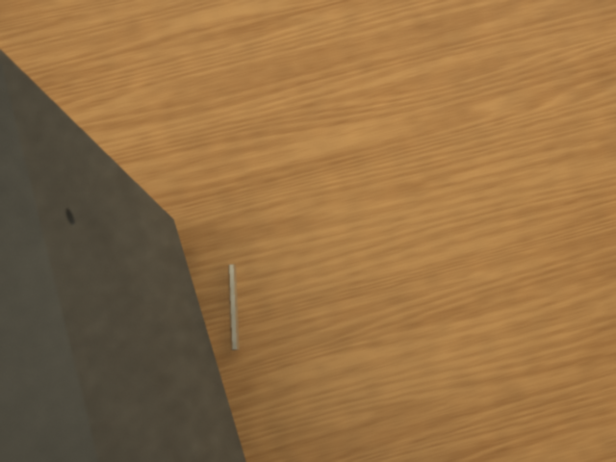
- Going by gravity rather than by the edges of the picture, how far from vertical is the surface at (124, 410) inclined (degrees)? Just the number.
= 0
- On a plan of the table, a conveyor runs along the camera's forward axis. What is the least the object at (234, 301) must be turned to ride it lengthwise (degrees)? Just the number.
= 5
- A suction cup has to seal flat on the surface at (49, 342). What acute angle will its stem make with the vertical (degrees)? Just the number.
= 0
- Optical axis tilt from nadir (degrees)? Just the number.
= 12
